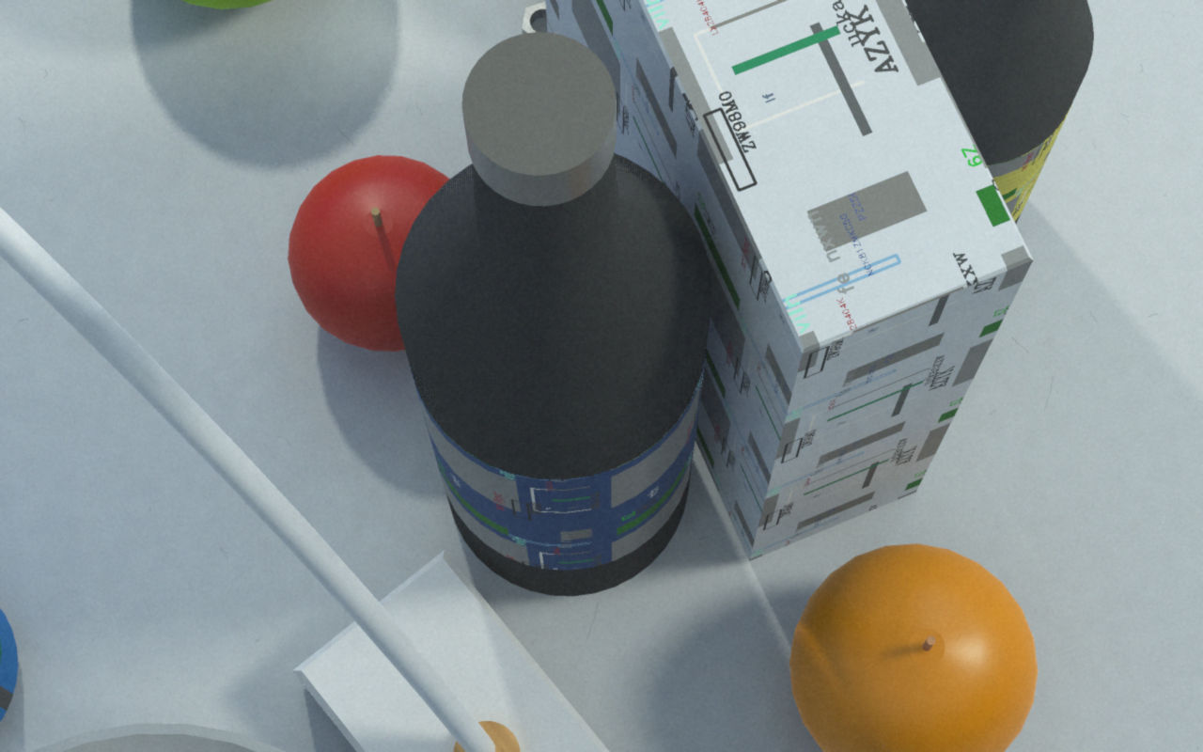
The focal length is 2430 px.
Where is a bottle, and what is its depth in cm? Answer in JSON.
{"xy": [555, 328], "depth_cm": 54.0}
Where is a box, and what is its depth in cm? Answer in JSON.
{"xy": [815, 239], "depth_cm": 54.7}
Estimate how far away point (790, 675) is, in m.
0.714
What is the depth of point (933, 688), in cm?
67.7
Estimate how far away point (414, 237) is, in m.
0.577
